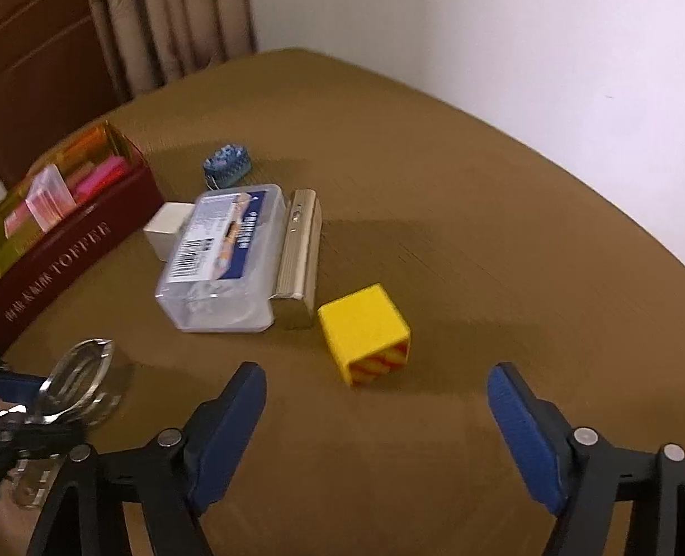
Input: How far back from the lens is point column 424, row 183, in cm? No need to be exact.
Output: approx. 25 cm
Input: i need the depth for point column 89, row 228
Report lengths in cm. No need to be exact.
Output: approx. 21 cm
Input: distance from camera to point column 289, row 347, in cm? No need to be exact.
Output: approx. 17 cm
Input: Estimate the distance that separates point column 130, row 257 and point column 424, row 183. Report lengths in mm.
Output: approx. 233 mm
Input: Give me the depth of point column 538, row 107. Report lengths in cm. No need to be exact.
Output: approx. 27 cm
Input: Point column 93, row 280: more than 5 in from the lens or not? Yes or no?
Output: yes
